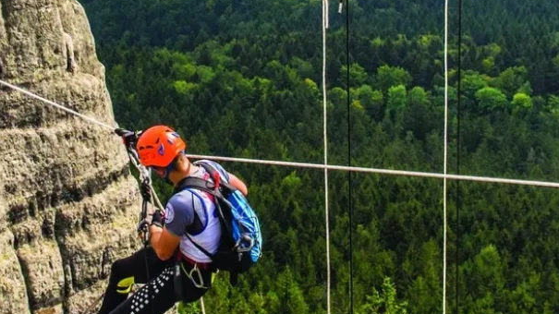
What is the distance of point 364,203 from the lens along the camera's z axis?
206ft

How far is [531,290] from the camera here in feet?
181

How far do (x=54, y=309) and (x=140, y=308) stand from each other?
10.0 feet

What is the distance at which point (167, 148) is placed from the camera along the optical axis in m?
13.7

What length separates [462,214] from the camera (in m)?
62.1

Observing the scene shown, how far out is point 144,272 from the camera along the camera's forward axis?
14.8 metres

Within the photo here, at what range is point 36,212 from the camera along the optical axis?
56.3ft

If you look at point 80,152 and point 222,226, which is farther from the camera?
point 80,152

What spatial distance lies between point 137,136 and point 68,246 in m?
3.66

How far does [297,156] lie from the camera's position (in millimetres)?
70599

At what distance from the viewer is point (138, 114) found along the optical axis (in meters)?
74.3

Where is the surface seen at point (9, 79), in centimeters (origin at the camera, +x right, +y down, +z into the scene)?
(-352, -101, 1683)

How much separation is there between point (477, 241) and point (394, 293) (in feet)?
30.1

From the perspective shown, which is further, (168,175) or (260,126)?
(260,126)

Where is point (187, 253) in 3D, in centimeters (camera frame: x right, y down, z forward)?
(-101, 105, 1419)

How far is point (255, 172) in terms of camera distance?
67155 mm

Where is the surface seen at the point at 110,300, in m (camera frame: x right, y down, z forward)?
(-1.95, 1.65, 14.97)

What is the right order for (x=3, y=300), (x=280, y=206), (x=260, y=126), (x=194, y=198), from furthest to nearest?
(x=260, y=126) > (x=280, y=206) > (x=3, y=300) > (x=194, y=198)

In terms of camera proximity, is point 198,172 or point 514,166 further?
point 514,166

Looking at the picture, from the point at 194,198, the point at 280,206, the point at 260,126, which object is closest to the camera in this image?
the point at 194,198

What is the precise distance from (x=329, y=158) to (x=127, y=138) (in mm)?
64426

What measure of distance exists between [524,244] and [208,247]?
48304 millimetres

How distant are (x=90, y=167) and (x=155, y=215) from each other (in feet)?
10.1
